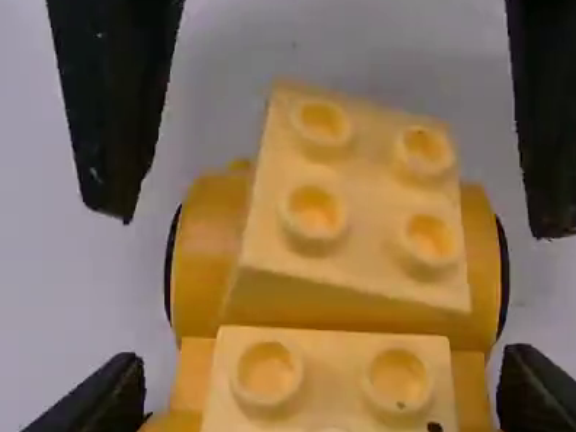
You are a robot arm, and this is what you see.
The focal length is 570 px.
**checking depth order, the surface at (285,410) or the surface at (470,60) nearer the camera? Tell me briefly.**
The nearer one is the surface at (285,410).

**In this image, which is closer: the surface at (428,64) or the surface at (159,197)? Tell me briefly.**
The surface at (159,197) is closer.

**What's the length of the vector from the surface at (428,64) to the surface at (95,22)? [m] Tell me briefly.**
I'd say 0.116 m.

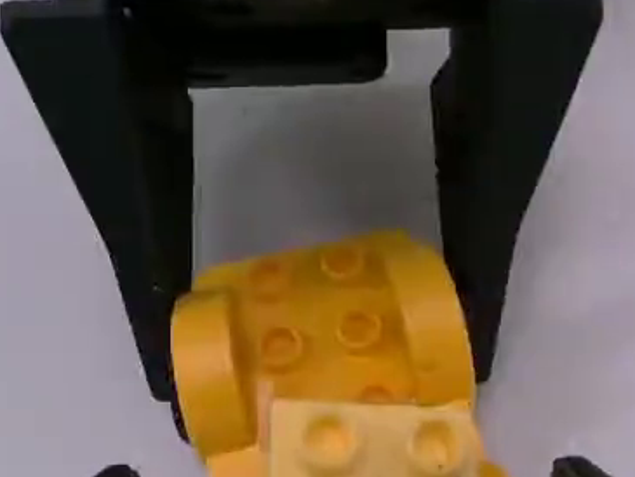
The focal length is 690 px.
**checking depth order, the surface at (126,302) or the surface at (552,235) nearer the camera? Tell me briefly.**
The nearer one is the surface at (126,302).

**In this image, which is closer: the surface at (56,225) or the surface at (190,65)? Tell me briefly.**
The surface at (190,65) is closer.

**What's the length of the vector from the surface at (561,155) to the surface at (190,65)? [m] Tell me briefly.**
I'd say 0.103 m.

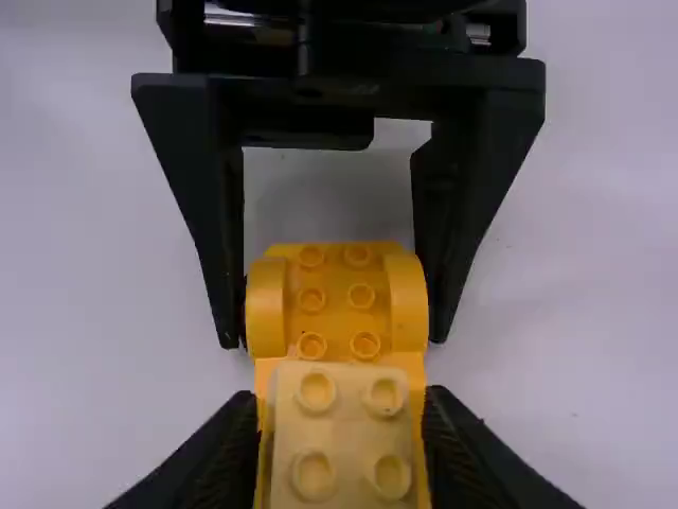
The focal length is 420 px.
**checking depth order, the surface at (531,321) or the surface at (582,439) nearer the camera? Tell me briefly.**
The nearer one is the surface at (582,439).

**In this image, which is closer: the surface at (249,251) or the surface at (546,436)? Tell me briefly.**
The surface at (546,436) is closer.

**What's the length of the vector from the surface at (249,251) to the surface at (366,393)? [m] Tell me briefly.**
I'd say 0.096 m.

